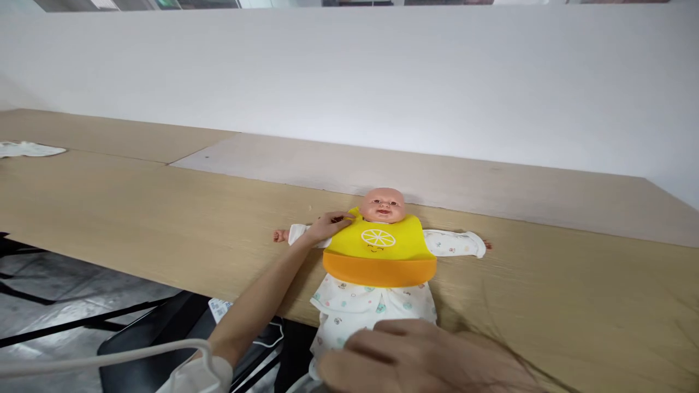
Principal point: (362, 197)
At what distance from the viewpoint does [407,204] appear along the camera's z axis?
534 mm

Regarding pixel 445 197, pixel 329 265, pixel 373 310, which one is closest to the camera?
pixel 373 310

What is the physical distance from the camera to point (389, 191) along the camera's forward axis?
41.3 centimetres

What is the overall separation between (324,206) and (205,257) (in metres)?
0.309

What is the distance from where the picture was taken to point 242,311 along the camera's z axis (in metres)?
0.266

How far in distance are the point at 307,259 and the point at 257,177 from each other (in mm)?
455

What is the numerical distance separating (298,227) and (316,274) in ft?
0.484

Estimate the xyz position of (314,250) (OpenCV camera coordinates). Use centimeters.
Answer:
(-11.1, 16.1, 39.1)

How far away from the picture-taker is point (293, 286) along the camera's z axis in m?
0.347

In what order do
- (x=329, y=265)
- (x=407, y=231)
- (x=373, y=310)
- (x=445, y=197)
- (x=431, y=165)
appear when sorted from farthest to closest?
(x=431, y=165)
(x=445, y=197)
(x=407, y=231)
(x=329, y=265)
(x=373, y=310)

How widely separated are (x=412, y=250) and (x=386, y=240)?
5.6 centimetres

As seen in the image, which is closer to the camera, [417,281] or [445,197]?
[417,281]

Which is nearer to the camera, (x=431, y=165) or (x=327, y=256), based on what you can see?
(x=327, y=256)

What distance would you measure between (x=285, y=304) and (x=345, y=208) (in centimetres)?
30.2

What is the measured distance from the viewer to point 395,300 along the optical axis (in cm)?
27.4

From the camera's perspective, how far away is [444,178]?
0.605 metres

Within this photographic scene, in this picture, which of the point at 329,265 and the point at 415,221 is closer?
the point at 329,265

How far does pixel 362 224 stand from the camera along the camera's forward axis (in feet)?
1.350

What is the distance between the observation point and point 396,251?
13.08 inches

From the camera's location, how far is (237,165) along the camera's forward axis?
67.2cm

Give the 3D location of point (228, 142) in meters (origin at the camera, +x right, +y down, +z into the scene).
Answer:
(-0.638, -0.346, 0.807)

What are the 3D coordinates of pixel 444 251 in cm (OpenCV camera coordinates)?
(18.6, 16.3, 38.5)

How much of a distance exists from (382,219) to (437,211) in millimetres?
229
